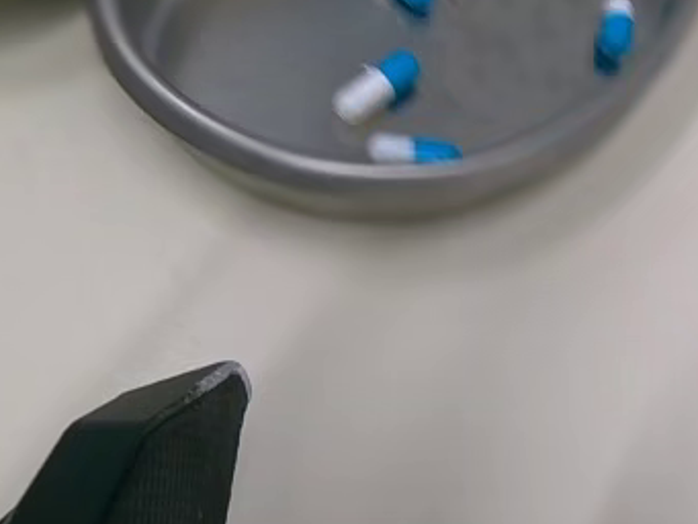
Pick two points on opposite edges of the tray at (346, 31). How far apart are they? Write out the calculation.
Real size: about 12.5 cm
Opposite edges: (97, 31), (682, 31)
Size in the image = 682 - 97 = 585 px
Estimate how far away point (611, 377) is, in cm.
16.6
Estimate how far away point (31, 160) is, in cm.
16.9
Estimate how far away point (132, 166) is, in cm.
17.2
